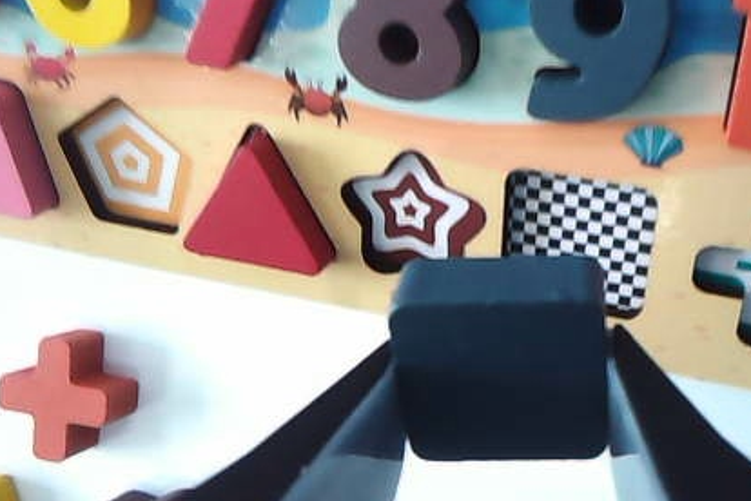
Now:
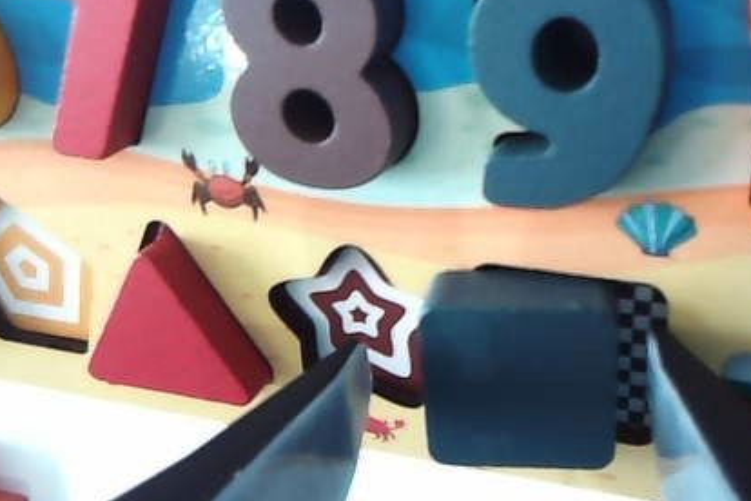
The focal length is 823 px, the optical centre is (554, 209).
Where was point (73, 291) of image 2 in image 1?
[168, 182]
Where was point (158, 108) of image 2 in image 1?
[270, 33]
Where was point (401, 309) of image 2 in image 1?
[445, 207]
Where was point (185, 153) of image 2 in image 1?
[288, 70]
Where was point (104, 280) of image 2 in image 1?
[203, 172]
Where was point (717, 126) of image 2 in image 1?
[703, 68]
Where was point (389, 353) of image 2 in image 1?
[431, 242]
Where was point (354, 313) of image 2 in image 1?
[406, 208]
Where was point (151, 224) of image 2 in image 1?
[250, 127]
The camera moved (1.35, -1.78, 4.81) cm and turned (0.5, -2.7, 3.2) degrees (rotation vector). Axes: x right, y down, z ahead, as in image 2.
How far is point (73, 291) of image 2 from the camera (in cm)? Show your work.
In image 1: (168, 182)
Lens distortion: small
Without the rotation = (168, 182) rotated by (-0.5, 2.7, -3.2) degrees = (214, 210)
Shift in x = 214 - 73 = 141 px
Pixels from centre = 214 - 554 = -340 px
Depth = (focal length * move right - pixels from centre * move ahead) / shift = (823 * 1.35 - (-340) * 4.81) / 141 = (1111.05 - (-1635.4)) / 141 = 2746.45 / 141 = 19.5 cm
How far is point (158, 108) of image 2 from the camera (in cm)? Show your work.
In image 1: (270, 33)
Lens distortion: small
Without the rotation = (270, 33) rotated by (-0.5, 2.7, -3.2) degrees = (304, 58)
Shift in x = 304 - 158 = 146 px
Pixels from centre = 304 - 554 = -250 px
Depth = (focal length * move right - pixels from centre * move ahead) / shift = (823 * 1.35 - (-250) * 4.81) / 146 = (1111.05 - (-1202.5)) / 146 = 2313.55 / 146 = 15.8 cm
